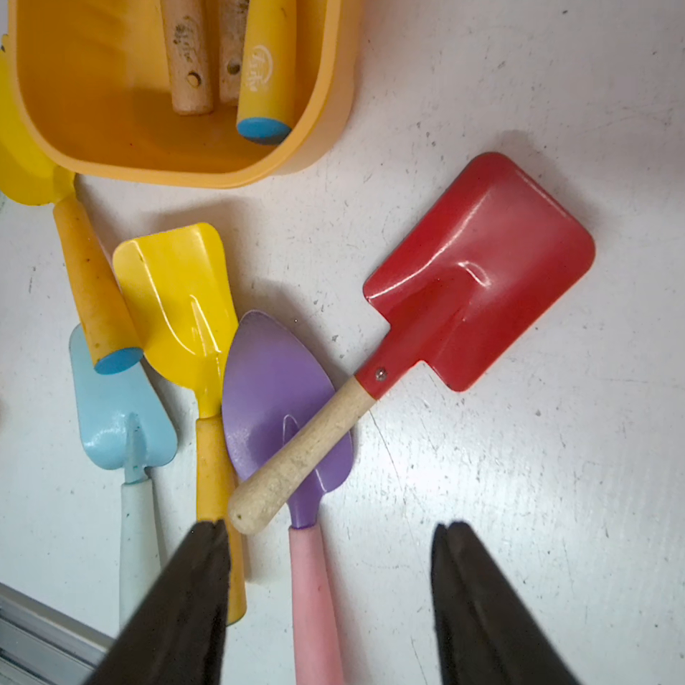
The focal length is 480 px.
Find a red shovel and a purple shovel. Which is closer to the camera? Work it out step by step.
Red shovel: at (494, 252), depth: about 21.9 cm
Purple shovel: at (279, 389), depth: about 26.0 cm
Depths: 21.9 < 26.0
Answer: red shovel
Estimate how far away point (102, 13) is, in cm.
27.1
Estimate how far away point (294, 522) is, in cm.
26.4
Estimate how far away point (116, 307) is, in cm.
26.8
